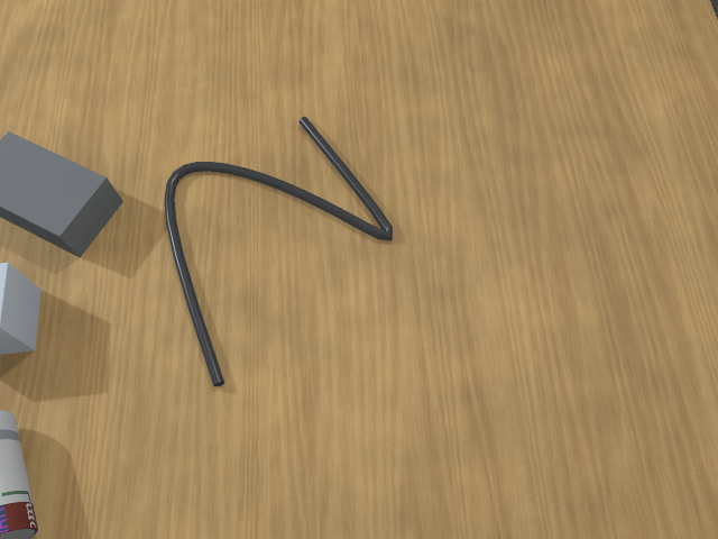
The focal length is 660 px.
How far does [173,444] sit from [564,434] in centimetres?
20.4

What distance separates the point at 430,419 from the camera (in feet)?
1.13

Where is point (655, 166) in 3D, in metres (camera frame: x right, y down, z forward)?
(0.183, -0.063, 0.406)

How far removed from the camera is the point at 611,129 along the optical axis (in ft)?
1.37

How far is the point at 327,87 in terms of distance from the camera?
1.451 ft

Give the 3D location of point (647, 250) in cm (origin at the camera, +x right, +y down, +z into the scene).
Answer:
(16.8, -1.1, 38.1)

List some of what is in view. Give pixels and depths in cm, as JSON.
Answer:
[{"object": "block", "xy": [53, 195], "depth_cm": 38.1}]

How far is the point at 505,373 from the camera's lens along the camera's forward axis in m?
0.35

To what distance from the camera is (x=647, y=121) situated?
42.0 centimetres

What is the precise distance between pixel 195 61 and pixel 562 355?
31.1cm

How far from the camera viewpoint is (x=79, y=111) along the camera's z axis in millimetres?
442

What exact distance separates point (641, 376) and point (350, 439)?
15.8 centimetres

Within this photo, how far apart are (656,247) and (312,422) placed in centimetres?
22.2

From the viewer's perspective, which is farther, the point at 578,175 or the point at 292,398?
the point at 578,175

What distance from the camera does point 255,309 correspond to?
37.5 centimetres

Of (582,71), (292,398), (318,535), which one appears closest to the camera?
(318,535)

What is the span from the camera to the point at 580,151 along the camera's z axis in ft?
1.35

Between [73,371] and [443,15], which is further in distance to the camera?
[443,15]
